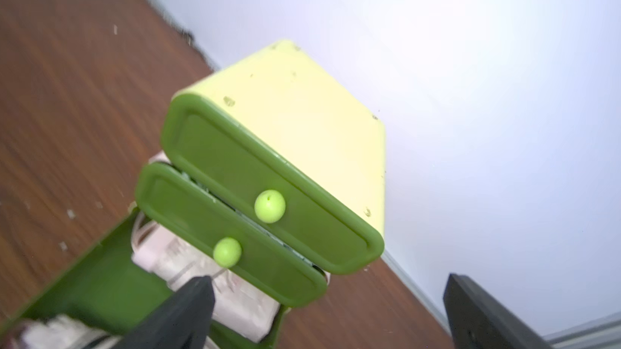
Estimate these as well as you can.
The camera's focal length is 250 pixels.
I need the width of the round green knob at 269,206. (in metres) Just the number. 0.024
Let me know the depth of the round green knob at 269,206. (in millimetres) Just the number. 198
